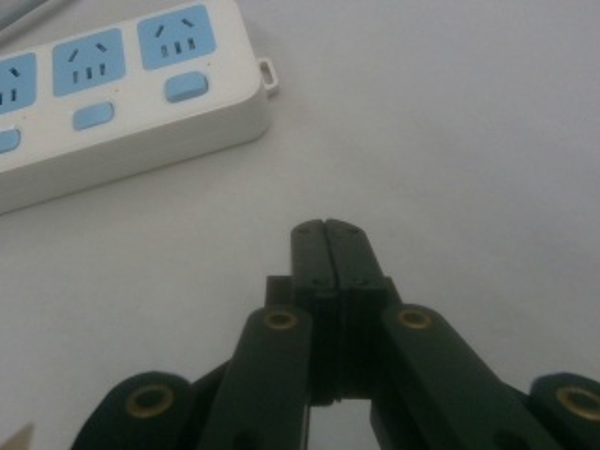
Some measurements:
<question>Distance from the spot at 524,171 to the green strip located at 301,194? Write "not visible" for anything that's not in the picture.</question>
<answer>not visible</answer>
